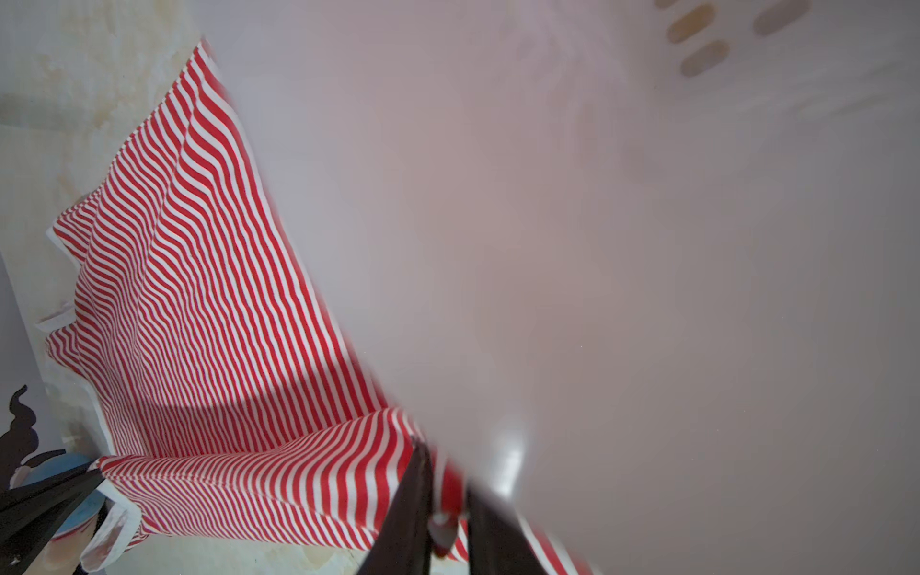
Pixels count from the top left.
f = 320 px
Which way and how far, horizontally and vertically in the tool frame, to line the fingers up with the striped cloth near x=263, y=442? left by 13.1 cm / down by 10.7 cm
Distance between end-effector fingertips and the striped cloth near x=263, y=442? about 19.1 cm
